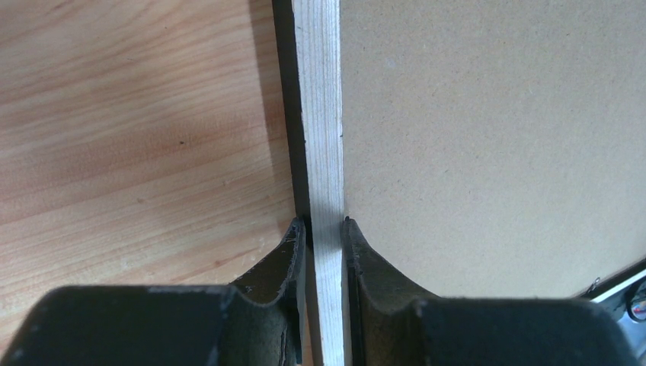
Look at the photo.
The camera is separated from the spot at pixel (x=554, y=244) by 268mm.
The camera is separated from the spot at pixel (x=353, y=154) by 145mm.
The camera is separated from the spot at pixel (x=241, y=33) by 110mm.
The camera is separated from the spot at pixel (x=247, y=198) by 140mm.
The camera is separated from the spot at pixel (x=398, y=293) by 71mm.
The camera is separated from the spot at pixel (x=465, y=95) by 156mm.
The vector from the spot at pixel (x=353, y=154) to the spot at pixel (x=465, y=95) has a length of 63mm.
